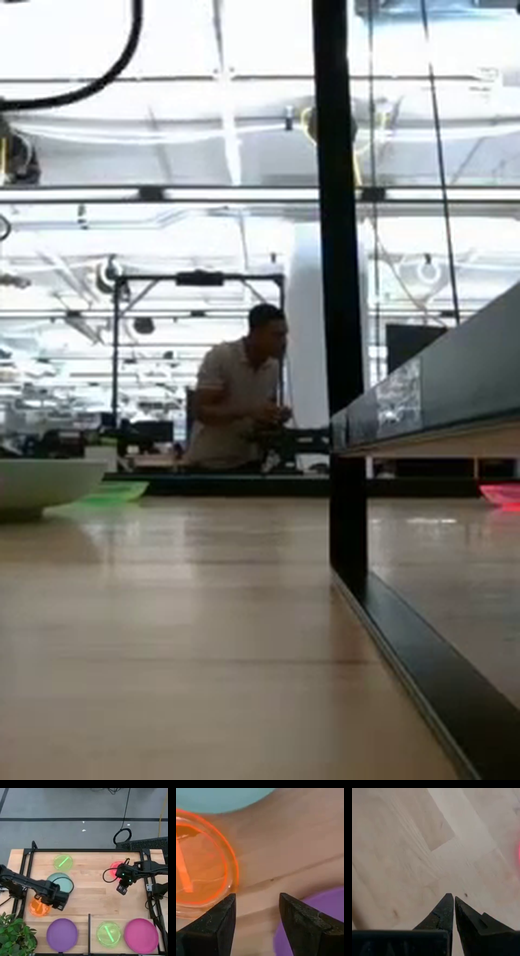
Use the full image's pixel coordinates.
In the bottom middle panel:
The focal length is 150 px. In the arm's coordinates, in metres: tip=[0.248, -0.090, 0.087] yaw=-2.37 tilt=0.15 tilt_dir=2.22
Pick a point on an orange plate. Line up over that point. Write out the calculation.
Orange plate: pixel (180, 862)
Going straight down, the gripper lands at: (253, 852)
Offset right in the picture ≈ -0.097 m
Offset up in the picture ≈ -0.013 m
Picture right, in the arm's axes = (cos(yaw), sin(yaw)) = (cos(-2.37), sin(-2.37)) = (-0.717, -0.697)
Picture up, in the arm's axes = (-sin(yaw), cos(yaw)) = (0.697, -0.717)
Move = offset right × picture right + offset up × picture up = -0.097 × (-0.717, -0.697) + (-0.013) × (0.697, -0.717) = (0.060, 0.077) m
Goal = tip + move = (0.248, -0.090) + (0.060, 0.077) = (0.308, -0.013) m
Distance to move = √(0.060² + 0.077²) = 0.098 m
Lined up before moving (within 0.02 m)? 0.098 ≥ 0.02, so no
